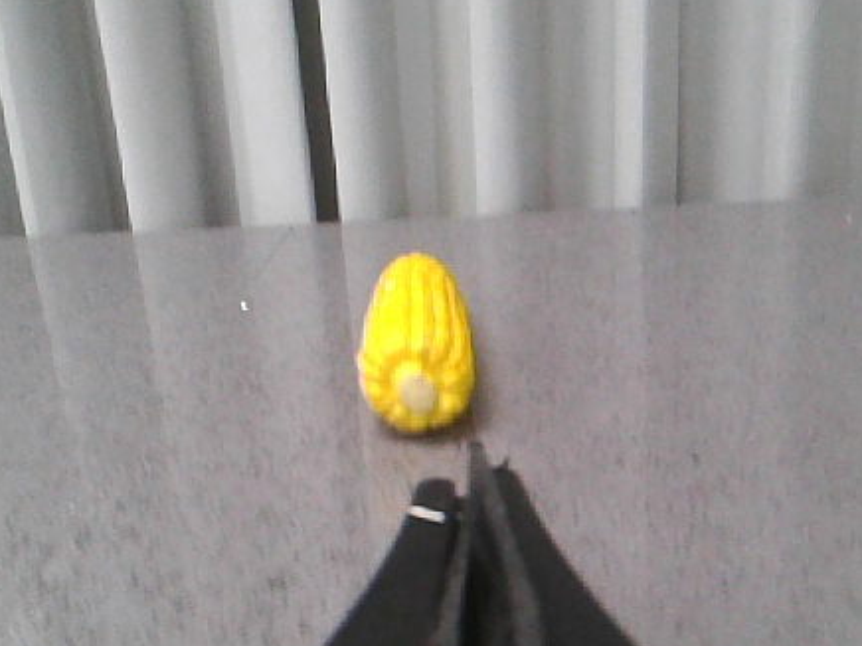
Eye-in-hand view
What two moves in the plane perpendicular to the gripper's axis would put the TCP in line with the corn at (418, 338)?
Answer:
Left 2.0 centimeters / down 9.3 centimeters
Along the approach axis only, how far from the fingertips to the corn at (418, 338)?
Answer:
27.3 centimeters
